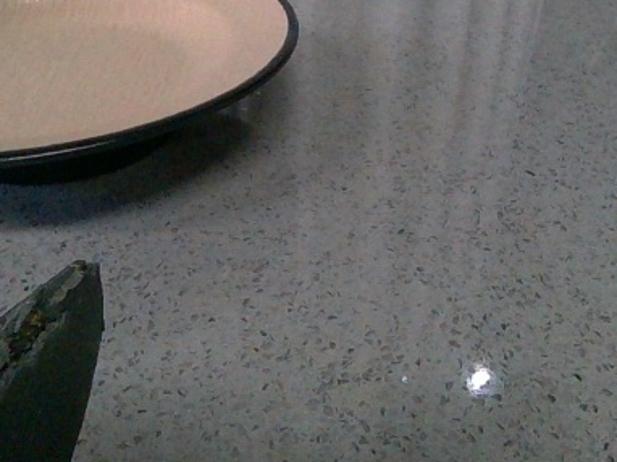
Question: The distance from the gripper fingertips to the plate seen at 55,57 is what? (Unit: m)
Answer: From the fingertips, the distance to the plate seen at 55,57 comes to 0.277 m.

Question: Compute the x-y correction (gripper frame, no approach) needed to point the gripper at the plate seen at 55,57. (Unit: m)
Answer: In the end effector's frame, pointing the fingers straight at the plate seen at 55,57 calls for a shift of 0.135 m to the left and 0.062 m down.

